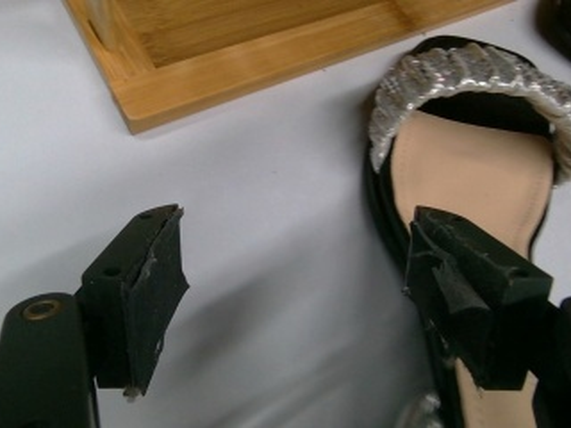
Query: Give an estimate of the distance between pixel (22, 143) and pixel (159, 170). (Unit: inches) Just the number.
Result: 2
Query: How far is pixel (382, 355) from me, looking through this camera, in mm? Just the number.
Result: 150
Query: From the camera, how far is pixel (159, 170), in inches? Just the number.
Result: 6
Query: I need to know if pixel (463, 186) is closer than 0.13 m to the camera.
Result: No
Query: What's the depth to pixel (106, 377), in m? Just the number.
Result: 0.07
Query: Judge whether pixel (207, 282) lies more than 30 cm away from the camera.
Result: No
